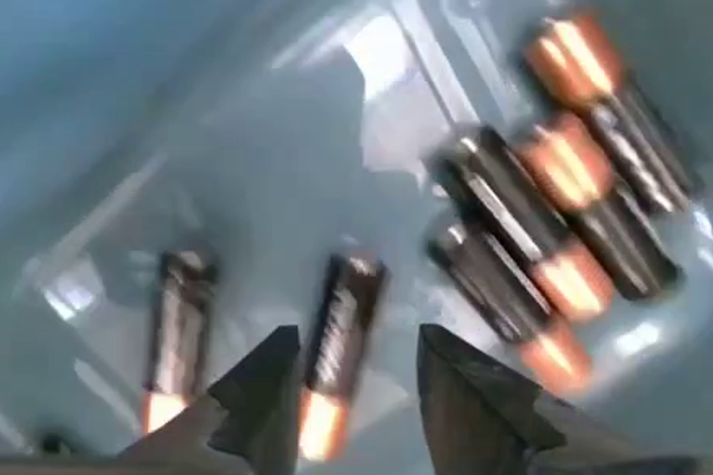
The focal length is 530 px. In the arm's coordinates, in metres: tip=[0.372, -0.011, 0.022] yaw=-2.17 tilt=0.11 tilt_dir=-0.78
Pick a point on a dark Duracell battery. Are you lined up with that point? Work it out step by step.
Dark Duracell battery: pixel (357, 274)
Spot straight below the gripper: (352, 337)
Offset right in the image ≈ 0.002 m
Offset up in the image ≈ 0.013 m
Image right, in the arm's axes = (cos(yaw), sin(yaw)) = (cos(-2.17), sin(-2.17)) = (-0.564, -0.826)
Image up, in the arm's axes = (-sin(yaw), cos(yaw)) = (0.826, -0.564)
Move = offset right * image right + offset up * image up = 0.002 * (-0.564, -0.826) + 0.013 * (0.826, -0.564) = (0.010, -0.009) m
Target = tip + move = (0.372, -0.011) + (0.010, -0.009) = (0.382, -0.020) m
Distance to move = sqrt(0.010^2 + (-0.009)^2) = 0.013 m
Lined up (within 0.02 m)? 0.013 < 0.02, so yes
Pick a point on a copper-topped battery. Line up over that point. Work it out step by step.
Copper-topped battery: pixel (564, 158)
Spot straight below the gripper: (352, 337)
Offset right in the image ≈ 0.041 m
Offset up in the image ≈ 0.039 m
Image right, in the arm's axes = (cos(yaw), sin(yaw)) = (cos(-2.17), sin(-2.17)) = (-0.564, -0.826)
Image up, in the arm's axes = (-sin(yaw), cos(yaw)) = (0.826, -0.564)
Move = offset right * image right + offset up * image up = 0.041 * (-0.564, -0.826) + 0.039 * (0.826, -0.564) = (0.009, -0.056) m
Target = tip + move = (0.372, -0.011) + (0.009, -0.056) = (0.381, -0.067) m
Distance to move = sqrt(0.009^2 + (-0.056)^2) = 0.057 m
Lined up already (within 0.02 m)? 0.057 >= 0.02, so no
